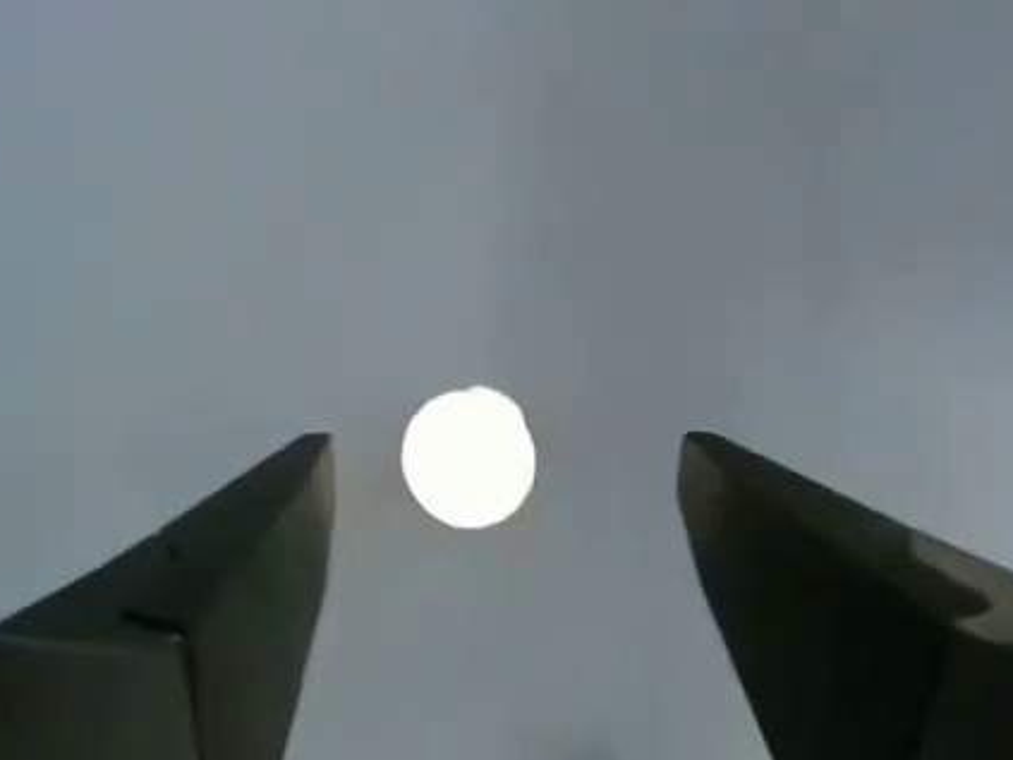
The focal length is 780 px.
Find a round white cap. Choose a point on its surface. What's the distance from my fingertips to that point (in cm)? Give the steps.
Where the fingertips would meet: pixel (528, 475), depth ≈ 10.9 cm
Round white cap: pixel (468, 456), depth ≈ 15.5 cm
Forward = object depth - fingertip depth = 15.5 - 10.9 = 4.6 cm
Right of the fingertips ≈ -0.7 cm
Down from the fingertips ≈ 0.4 cm
Distance = sqrt(forward^2 + right^2 + down^2) = sqrt(4.6^2 + (-0.7)^2 + 0.4^2) = 4.7 cm
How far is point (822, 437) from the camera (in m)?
0.212
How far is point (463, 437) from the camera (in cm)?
15.5
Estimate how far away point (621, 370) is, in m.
0.216
